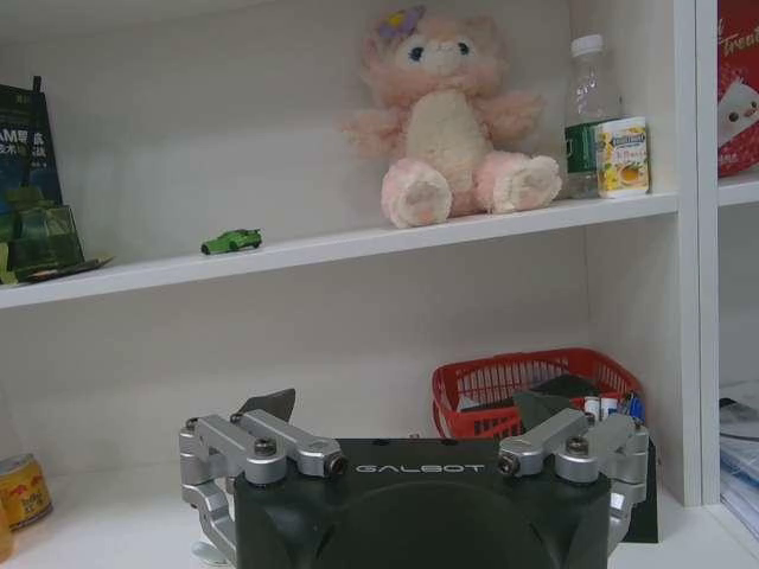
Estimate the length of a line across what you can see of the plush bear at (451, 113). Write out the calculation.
True size ≈ 22.3 cm
Edge pixels: (350, 140), (528, 94)
Size in pixels = sqrt((528 - 350)^2 + (140 - 94)^2) = 184 px
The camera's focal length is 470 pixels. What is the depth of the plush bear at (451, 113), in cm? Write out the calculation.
Distance from the camera = focal length * true size / size in pixels = 470 * 22.3 / 184 = 57.0 cm
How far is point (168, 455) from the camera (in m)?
0.78
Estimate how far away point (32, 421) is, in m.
0.78
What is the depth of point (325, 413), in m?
0.76
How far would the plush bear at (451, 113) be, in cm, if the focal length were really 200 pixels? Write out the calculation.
Distance from the camera = focal length * true size / size in pixels = 200 * 22.3 / 184 = 24.2 cm
